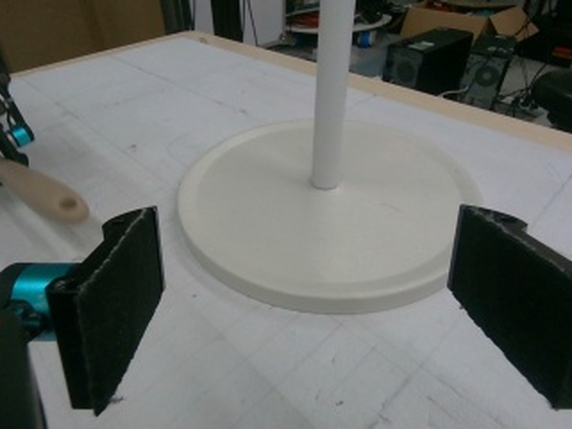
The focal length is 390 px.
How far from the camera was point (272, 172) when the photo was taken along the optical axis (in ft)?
0.939

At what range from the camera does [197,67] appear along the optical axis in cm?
52.3

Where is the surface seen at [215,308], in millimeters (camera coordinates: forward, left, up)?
(203, 38, -50)

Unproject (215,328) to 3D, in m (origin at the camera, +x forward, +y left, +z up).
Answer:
(0.194, 0.036, -0.057)

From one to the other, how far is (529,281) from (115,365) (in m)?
0.082

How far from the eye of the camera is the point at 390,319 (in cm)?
19.7

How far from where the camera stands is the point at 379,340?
187mm

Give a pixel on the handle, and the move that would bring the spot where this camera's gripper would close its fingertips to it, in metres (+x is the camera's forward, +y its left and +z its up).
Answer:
(43, 197), offset (0.120, 0.154, 0.019)

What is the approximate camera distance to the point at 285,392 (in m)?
0.167

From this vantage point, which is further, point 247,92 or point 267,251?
point 247,92

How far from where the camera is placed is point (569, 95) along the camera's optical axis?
0.939 metres

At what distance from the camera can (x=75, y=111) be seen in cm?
41.4

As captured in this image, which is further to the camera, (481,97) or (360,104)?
(481,97)

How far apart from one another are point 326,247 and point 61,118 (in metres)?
0.341

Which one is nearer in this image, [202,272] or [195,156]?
[202,272]

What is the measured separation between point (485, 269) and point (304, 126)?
10.57 inches

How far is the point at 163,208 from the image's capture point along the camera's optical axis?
0.901 ft

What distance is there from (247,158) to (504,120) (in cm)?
27.1
